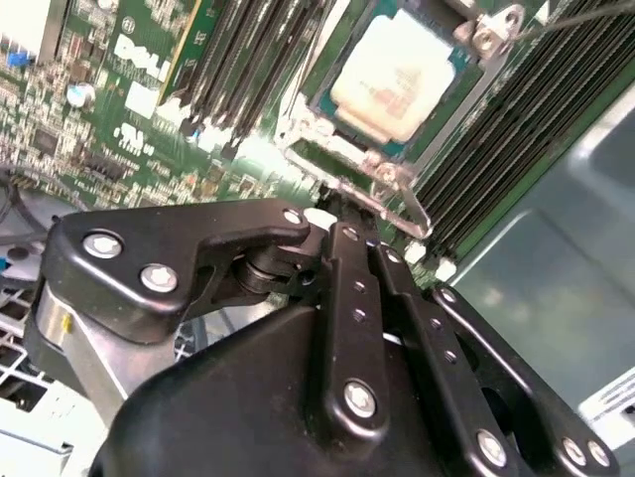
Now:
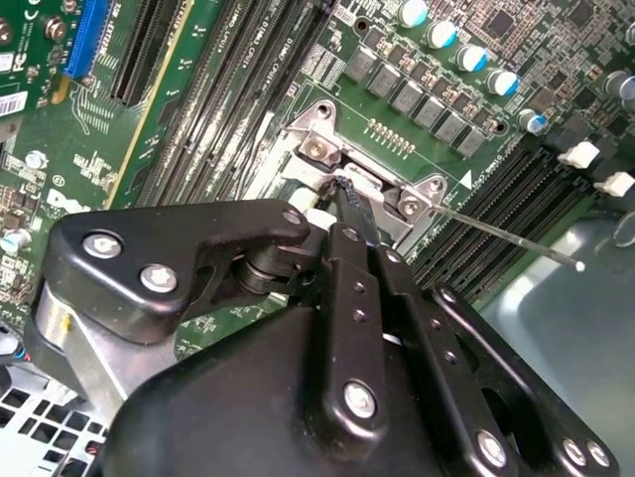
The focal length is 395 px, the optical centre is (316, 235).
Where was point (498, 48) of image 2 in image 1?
out of view
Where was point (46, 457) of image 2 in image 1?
hidden
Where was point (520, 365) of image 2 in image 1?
on the gripper
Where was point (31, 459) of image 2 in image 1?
hidden
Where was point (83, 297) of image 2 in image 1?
on the gripper
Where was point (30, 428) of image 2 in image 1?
hidden
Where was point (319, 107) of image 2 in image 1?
out of view
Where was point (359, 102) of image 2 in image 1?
out of view
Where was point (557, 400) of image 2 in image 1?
on the gripper
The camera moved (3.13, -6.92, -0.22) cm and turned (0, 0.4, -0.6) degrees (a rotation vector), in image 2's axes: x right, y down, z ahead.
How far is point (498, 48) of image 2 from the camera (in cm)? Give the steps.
Same point in image 1: out of view, so can't triangulate
Depth ≈ 14.0 cm
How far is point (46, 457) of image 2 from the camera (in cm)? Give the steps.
Same point in image 1: hidden, so can't triangulate
Depth ≈ 23.4 cm
